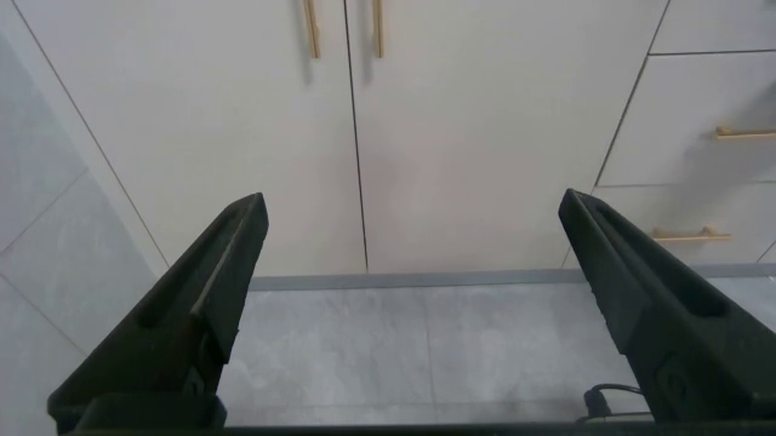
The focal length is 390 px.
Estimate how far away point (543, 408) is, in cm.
75.2
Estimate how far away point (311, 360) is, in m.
0.830
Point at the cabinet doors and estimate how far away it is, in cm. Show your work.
Pixel: (486, 133)
Edge pixels: (359, 136), (611, 136)
Size in the image = 611 - 359 = 252 px
Real size ~ 41.1 cm
Distance from the camera = focal length * real size / size in the image = 390 * 41.1 / 252 = 63.6 cm
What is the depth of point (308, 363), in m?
0.824
